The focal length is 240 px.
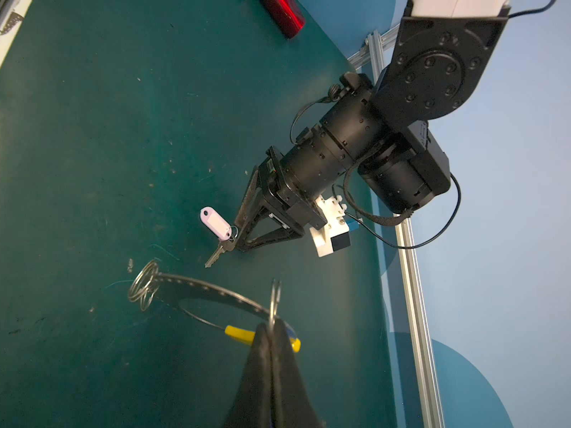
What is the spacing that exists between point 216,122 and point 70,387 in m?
0.29

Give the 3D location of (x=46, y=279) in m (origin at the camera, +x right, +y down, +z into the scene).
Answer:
(-0.186, 0.047, 0.176)

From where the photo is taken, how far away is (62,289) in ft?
0.60

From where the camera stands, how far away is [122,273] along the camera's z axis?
0.21 meters

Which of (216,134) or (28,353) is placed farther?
(216,134)

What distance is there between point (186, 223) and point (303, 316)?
0.23 metres

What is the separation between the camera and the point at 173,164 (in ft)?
0.88

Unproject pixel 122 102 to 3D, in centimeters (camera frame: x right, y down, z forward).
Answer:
(-17.2, -11.0, 23.3)

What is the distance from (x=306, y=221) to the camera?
0.801 ft

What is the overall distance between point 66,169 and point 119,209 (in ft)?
0.17

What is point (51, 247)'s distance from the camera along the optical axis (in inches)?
7.07

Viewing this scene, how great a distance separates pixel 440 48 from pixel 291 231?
0.18 m

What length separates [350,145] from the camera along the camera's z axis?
22.8 centimetres

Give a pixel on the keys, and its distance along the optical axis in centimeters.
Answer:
(215, 222), 23.9 centimeters

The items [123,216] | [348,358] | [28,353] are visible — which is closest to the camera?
[28,353]

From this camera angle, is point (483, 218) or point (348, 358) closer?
point (348, 358)

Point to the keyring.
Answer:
(203,291)

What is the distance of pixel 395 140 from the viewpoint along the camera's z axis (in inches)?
9.09

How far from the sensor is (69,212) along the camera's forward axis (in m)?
0.19
